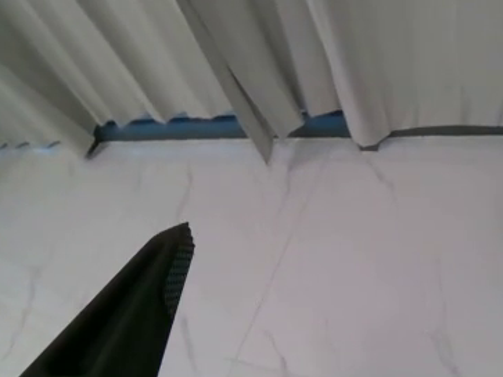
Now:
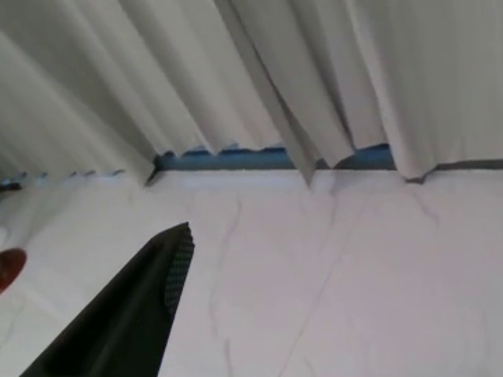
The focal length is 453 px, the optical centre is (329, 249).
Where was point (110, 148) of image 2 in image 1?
[44, 118]
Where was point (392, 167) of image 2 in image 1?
[346, 134]
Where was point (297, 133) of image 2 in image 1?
[251, 105]
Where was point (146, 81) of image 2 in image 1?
[80, 44]
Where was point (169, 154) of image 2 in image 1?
[111, 124]
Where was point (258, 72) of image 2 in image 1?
[204, 35]
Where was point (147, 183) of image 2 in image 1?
[88, 155]
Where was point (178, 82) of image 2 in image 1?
[116, 45]
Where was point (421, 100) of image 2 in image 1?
[374, 66]
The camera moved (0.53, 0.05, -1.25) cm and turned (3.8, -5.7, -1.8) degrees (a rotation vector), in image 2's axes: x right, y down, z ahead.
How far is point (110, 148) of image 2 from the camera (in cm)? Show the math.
In image 1: (44, 118)
Lens distortion: small
Corrected for the turn = (44, 118) rotated by (-3.8, 5.7, 1.8) degrees = (111, 149)
Disparity in x = 111 − 110 = 1 px, too small to triangulate
Depth by eye ≈ 210.8 cm
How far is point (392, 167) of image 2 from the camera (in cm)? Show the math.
In image 1: (346, 134)
Lens distortion: small
Corrected for the turn = (346, 134) rotated by (-3.8, 5.7, 1.8) degrees = (394, 166)
Disparity in x = 394 − 392 = 2 px, too small to triangulate
Depth by eye ≈ 170.4 cm
